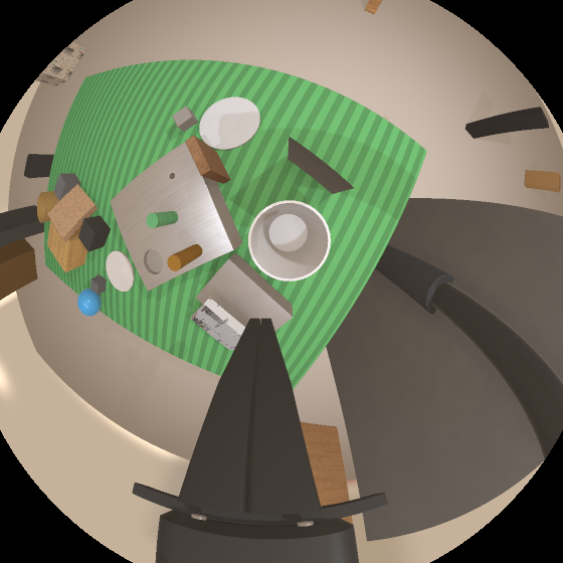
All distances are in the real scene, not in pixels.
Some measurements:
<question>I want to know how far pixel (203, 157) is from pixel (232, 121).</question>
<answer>Roughly 118 millimeters</answer>
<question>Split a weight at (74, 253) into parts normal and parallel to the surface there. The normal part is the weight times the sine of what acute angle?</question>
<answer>Roughly 0 degrees</answer>
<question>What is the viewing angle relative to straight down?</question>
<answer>Roughly 21 degrees</answer>
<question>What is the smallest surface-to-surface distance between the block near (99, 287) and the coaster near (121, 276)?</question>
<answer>Roughly 17 millimeters</answer>
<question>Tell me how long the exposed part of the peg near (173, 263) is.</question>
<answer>Roughly 61 millimeters</answer>
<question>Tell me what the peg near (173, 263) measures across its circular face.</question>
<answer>Roughly 18 millimeters</answer>
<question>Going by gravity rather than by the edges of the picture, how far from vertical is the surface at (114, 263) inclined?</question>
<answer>Roughly 90 degrees</answer>
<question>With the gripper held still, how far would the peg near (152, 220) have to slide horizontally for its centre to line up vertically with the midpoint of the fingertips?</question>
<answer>Roughly 155 millimeters</answer>
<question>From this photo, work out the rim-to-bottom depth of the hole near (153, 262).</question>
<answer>Roughly 8 millimeters</answer>
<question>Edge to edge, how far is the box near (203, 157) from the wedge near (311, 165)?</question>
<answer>Roughly 90 millimeters</answer>
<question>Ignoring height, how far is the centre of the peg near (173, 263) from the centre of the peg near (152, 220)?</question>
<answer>Roughly 59 millimeters</answer>
